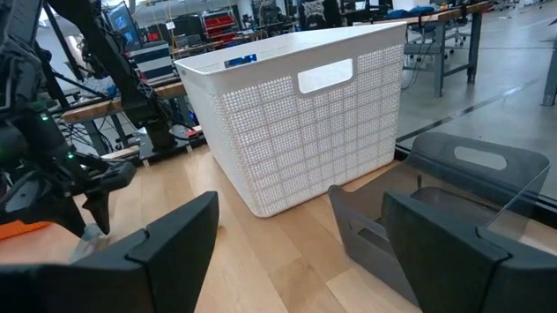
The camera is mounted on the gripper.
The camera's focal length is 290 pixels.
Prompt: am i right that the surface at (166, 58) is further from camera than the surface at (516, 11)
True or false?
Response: False.

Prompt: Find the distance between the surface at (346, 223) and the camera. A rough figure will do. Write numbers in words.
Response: Two hundred ninety-seven millimetres.

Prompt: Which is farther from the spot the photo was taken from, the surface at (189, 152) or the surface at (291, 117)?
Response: The surface at (189, 152).

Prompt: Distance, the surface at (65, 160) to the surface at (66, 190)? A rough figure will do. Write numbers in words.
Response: Forty-one millimetres.

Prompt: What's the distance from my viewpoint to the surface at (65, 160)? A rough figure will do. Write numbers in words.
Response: Three hundred seventy-seven millimetres.

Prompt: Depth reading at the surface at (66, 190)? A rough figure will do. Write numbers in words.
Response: Three hundred seventy-six millimetres.

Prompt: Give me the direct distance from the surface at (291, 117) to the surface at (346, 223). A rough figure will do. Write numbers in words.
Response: One hundred forty-five millimetres.

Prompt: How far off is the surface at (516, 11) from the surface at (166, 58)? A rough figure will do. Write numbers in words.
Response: Six thousand three hundred forty-two millimetres.

